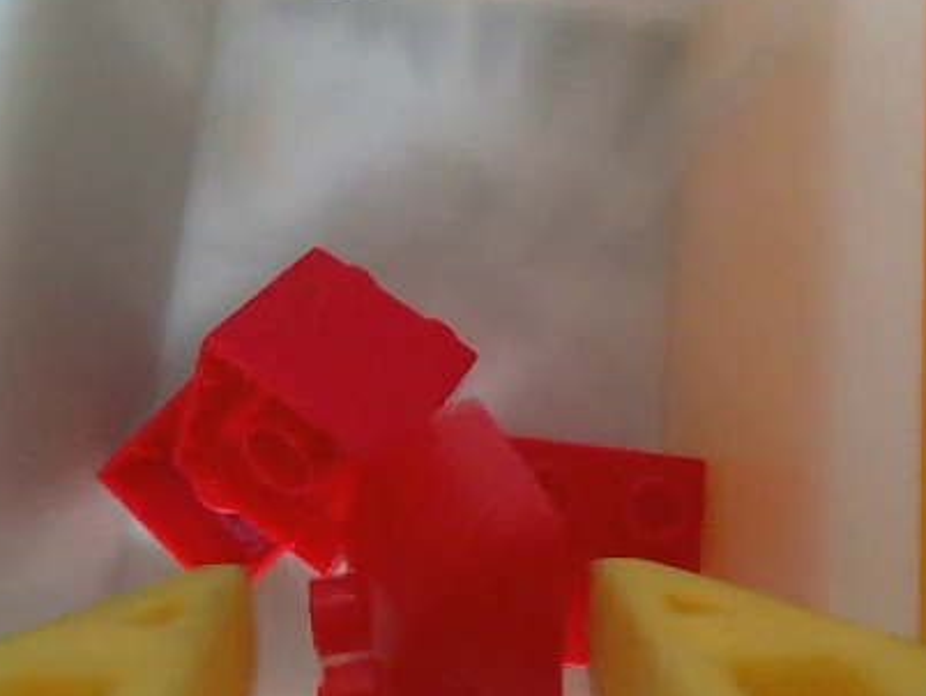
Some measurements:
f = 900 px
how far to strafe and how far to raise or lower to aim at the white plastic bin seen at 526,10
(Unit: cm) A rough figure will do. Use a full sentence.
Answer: To line the gripper up with the white plastic bin seen at 526,10, it should move 2 cm right and 4 cm up.
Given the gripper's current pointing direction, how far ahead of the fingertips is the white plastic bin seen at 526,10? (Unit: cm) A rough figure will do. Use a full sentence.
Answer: Along the tool axis, the white plastic bin seen at 526,10 sits beyond the tool tip by 12 cm.
